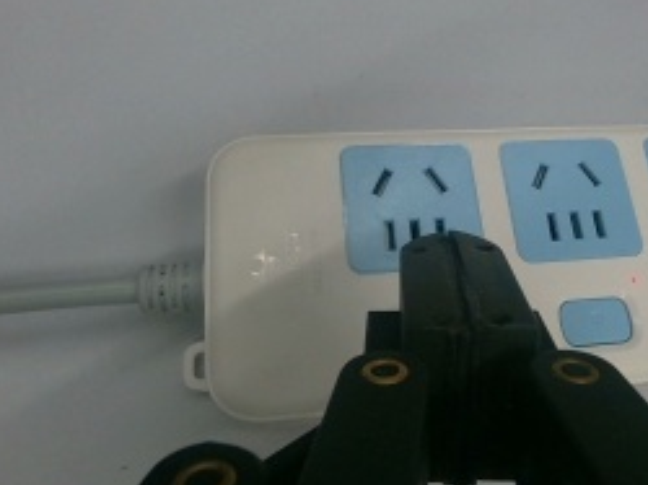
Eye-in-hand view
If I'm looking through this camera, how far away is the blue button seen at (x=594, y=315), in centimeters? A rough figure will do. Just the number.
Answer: 14
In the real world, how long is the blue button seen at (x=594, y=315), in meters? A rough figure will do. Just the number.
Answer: 0.02
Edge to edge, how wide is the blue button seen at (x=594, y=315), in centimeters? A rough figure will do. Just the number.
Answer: 1
